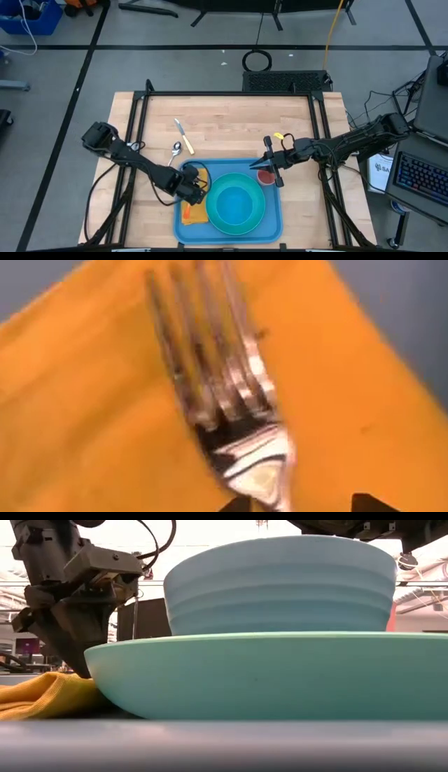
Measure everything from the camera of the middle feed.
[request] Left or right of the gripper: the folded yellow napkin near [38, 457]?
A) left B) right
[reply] A) left
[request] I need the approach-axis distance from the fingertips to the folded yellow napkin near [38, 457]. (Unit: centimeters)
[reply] 0.6 cm
